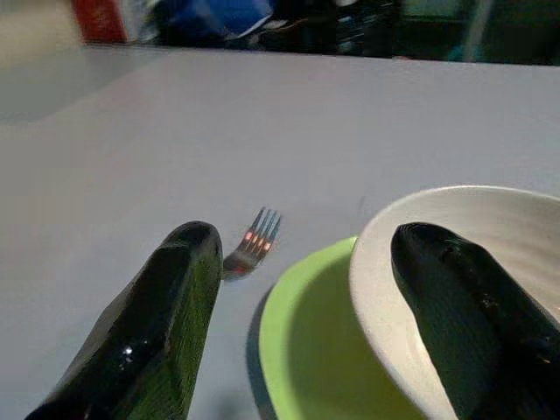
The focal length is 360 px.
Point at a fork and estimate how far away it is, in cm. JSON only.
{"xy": [254, 242], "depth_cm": 26.8}
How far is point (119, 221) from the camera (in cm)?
30.5
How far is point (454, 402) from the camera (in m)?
0.07
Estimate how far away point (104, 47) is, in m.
0.86
